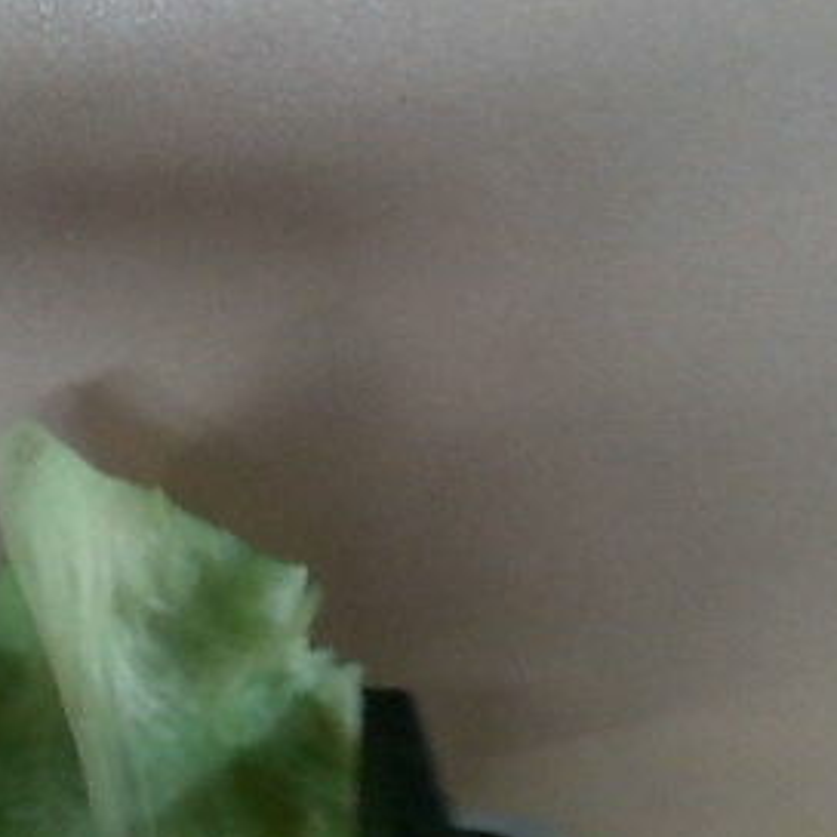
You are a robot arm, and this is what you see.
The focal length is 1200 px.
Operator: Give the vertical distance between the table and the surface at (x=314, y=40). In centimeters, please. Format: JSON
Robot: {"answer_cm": 0}
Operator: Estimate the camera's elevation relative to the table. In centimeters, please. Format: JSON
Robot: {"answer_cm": 15}
